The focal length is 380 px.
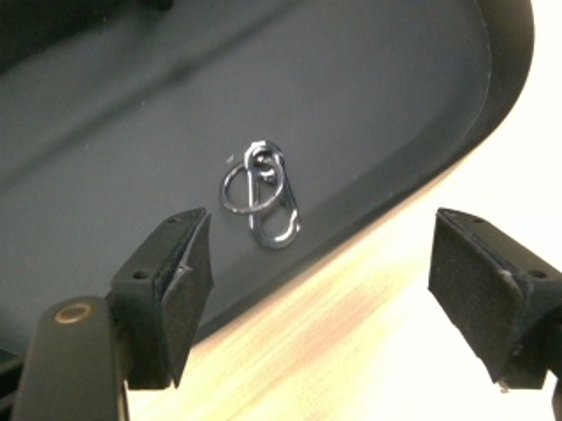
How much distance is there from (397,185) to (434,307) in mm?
61

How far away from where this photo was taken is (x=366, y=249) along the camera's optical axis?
0.180 metres

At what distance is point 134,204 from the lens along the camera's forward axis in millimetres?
171

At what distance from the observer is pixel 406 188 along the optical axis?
0.185 metres

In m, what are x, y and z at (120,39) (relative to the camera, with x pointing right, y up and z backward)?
(-0.075, 0.080, -0.179)

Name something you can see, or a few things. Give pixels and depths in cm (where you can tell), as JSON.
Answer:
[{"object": "key ring", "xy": [262, 199]}, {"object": "black oval tray", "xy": [499, 79], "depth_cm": 19.1}]

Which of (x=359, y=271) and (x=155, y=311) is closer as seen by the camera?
(x=155, y=311)

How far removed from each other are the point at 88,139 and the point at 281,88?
92 millimetres

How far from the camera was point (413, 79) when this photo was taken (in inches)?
7.62

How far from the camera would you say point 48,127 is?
17.1cm

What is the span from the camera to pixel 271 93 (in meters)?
0.184

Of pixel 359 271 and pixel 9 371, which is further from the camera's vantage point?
pixel 359 271

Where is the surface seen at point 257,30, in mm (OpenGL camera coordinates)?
(-12, 89, -187)

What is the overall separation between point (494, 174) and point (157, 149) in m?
0.166

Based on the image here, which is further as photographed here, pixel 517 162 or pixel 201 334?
pixel 517 162

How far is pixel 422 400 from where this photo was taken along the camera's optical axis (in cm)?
17.4

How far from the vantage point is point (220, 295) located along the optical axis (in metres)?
0.170

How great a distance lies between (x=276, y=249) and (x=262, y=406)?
0.069m
